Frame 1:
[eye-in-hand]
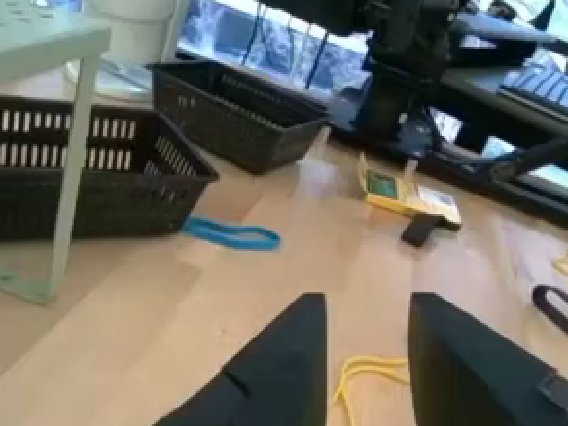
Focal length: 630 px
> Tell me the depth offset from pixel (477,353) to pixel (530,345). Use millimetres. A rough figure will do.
380 mm.
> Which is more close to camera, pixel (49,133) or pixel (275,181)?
Pixel (49,133).
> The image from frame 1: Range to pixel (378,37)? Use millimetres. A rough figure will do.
533 mm.
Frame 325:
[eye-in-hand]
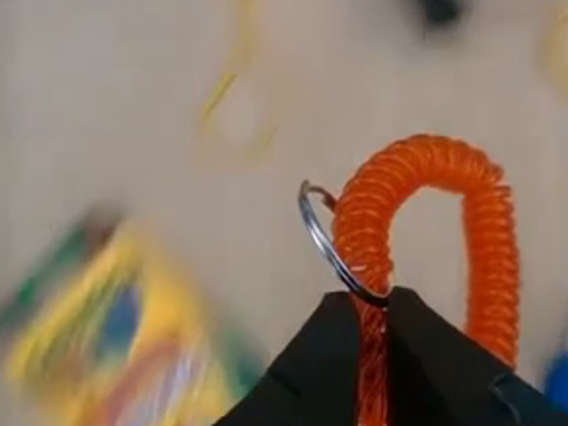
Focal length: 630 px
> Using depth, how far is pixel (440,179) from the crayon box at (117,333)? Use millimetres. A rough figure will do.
171 mm.
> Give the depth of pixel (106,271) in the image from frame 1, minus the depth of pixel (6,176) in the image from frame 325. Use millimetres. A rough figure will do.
111 mm.
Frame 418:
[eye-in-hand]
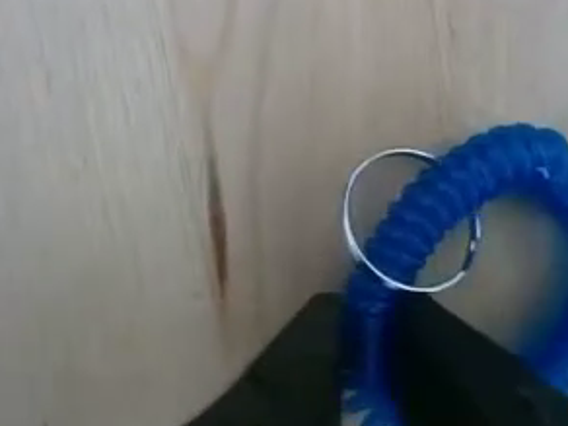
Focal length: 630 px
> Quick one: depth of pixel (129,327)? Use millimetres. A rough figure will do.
109 mm.
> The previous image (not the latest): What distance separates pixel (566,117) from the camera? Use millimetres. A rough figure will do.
248 mm.
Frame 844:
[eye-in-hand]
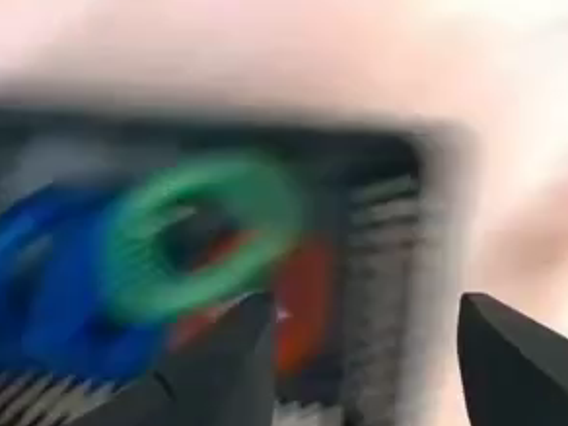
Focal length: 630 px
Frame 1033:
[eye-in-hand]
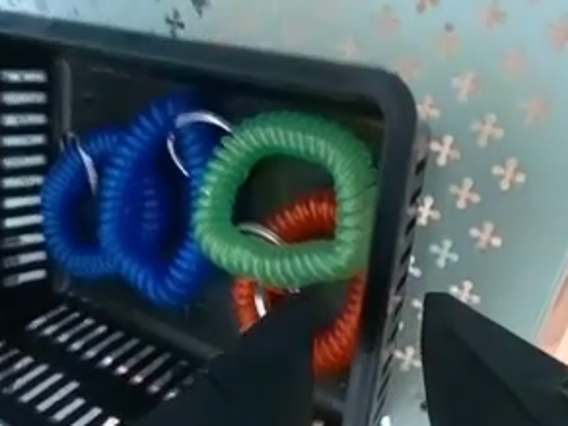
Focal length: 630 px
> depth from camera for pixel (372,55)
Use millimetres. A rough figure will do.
312 mm.
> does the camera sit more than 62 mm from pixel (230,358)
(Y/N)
Y.
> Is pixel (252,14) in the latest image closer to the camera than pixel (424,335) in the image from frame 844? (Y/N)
N.
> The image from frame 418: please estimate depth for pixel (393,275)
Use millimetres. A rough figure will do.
98 mm.
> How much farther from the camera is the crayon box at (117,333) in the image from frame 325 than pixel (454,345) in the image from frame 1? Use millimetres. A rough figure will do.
167 mm.
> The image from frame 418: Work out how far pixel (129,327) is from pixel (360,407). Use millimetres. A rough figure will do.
41 mm.
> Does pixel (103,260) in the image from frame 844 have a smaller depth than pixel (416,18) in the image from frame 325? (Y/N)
Y.
